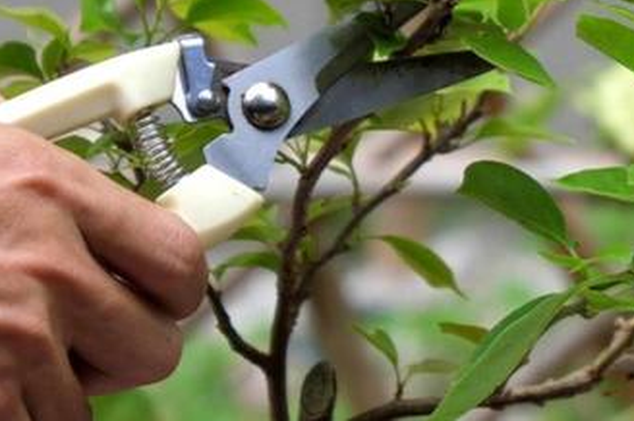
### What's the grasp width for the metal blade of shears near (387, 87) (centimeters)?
1.3 centimeters wide.

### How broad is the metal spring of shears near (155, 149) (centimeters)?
Looks like 0.9 centimeters.

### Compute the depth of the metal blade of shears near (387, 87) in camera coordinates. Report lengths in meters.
Depth: 0.796 meters.

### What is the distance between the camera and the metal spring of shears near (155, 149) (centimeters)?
I'd say 77.3 centimeters.

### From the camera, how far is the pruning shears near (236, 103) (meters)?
Depth: 0.790 meters.

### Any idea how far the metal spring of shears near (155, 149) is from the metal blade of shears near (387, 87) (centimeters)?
Just about 7.2 centimeters.

